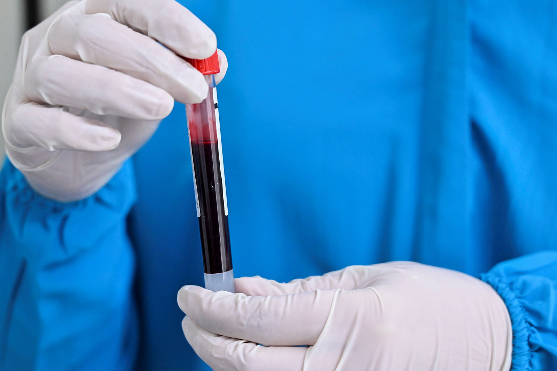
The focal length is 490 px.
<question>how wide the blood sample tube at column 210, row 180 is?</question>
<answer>1.3 centimetres wide.</answer>
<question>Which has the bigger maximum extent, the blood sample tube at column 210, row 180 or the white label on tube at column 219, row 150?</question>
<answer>The blood sample tube, I'd say.</answer>
